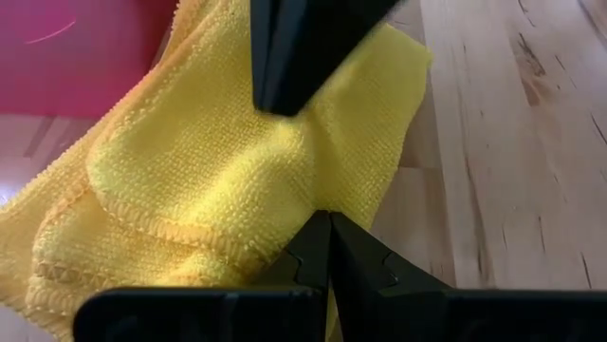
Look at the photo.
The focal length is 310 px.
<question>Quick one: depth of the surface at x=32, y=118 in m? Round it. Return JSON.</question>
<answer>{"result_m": 0.14}</answer>
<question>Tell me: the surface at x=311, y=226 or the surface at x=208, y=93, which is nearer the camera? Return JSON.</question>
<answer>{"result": "surface at x=311, y=226"}</answer>
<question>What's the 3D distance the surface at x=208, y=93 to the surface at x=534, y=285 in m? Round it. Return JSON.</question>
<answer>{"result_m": 0.14}</answer>
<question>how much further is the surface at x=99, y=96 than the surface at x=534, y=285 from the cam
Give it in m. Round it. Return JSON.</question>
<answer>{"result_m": 0.03}</answer>
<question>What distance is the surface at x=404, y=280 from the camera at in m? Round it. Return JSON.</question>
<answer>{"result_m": 0.06}</answer>
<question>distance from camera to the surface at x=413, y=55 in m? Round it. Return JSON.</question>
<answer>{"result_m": 0.14}</answer>
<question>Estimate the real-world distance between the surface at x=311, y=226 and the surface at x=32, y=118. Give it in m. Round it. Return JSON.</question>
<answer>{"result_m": 0.14}</answer>
